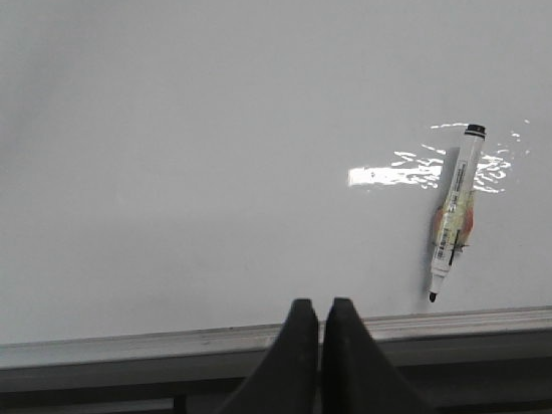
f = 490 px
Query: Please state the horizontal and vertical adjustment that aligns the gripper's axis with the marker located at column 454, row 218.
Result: 102 mm right; 74 mm down.
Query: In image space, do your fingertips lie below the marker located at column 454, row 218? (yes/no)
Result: Yes.
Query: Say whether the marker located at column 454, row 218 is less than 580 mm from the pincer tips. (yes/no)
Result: Yes.
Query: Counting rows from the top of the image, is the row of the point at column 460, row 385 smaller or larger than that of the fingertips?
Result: Larger.
